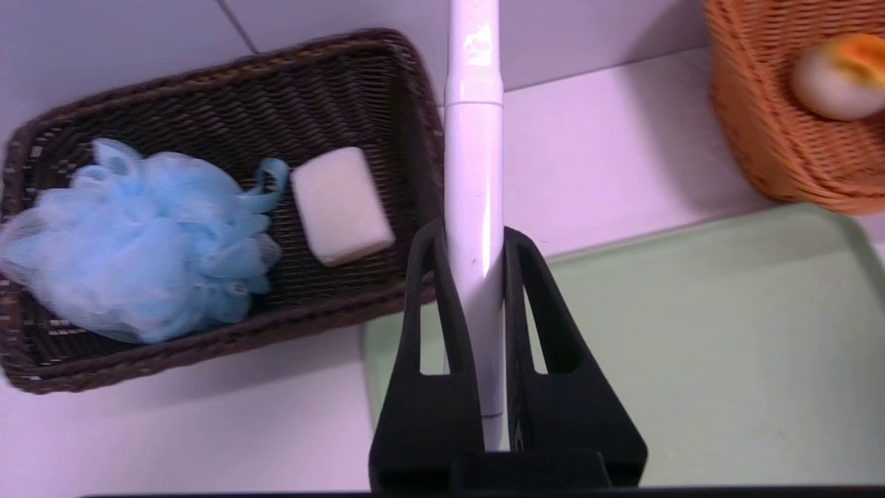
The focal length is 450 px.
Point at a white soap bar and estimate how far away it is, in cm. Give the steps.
Location: (346, 223)
Edge pixels: (301, 221), (377, 192)
Span in the image = sqrt((377 - 301)^2 + (221 - 192)^2) = 81 px
Physical span ≈ 6.1 cm
Distance from the camera = focal length * physical span / span in the image = 450 * 6.1 / 81 = 33.9 cm
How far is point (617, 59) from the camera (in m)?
0.400
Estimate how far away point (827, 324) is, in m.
0.316
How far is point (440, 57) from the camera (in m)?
0.358
